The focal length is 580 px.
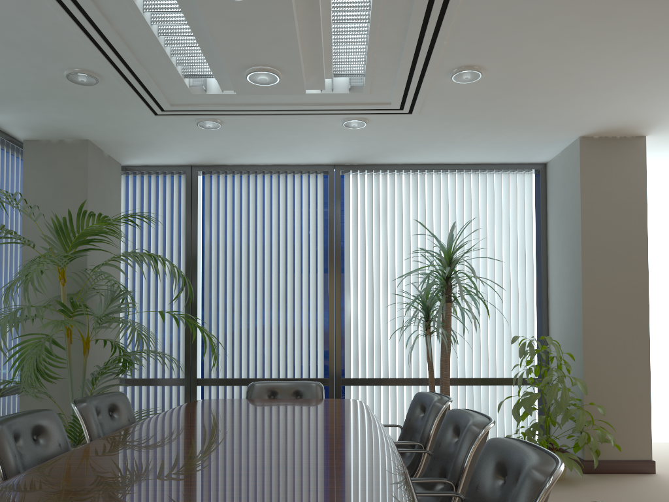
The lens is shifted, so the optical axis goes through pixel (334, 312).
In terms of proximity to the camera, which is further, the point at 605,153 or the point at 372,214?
the point at 372,214

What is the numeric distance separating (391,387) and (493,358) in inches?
44.7

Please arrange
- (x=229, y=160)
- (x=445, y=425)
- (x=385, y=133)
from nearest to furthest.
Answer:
1. (x=445, y=425)
2. (x=385, y=133)
3. (x=229, y=160)

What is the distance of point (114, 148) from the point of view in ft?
18.2

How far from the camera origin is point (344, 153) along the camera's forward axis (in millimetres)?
5743

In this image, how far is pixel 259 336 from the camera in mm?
6176

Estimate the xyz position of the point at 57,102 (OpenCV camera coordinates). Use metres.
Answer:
(-2.14, -1.61, 4.44)

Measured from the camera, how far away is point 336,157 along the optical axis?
231 inches

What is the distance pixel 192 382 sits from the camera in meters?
6.05

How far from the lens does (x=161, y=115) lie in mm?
4680

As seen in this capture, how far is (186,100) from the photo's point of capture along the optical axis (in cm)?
439

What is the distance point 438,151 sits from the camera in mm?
5687

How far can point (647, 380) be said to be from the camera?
5166mm

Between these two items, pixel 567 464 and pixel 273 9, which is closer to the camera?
pixel 273 9

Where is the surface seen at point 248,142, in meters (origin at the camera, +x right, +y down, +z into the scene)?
(-0.80, -1.59, 5.37)

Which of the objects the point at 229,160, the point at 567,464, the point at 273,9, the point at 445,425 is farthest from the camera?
the point at 229,160

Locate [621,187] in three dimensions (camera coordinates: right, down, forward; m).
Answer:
(2.60, -1.13, 5.22)

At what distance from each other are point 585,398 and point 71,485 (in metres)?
4.48

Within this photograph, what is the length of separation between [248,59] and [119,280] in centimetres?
340

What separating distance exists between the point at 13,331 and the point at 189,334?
1.64 meters

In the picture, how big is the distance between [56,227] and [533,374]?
4746 mm

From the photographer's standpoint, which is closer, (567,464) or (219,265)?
(567,464)

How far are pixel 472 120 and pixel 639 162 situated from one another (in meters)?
1.68
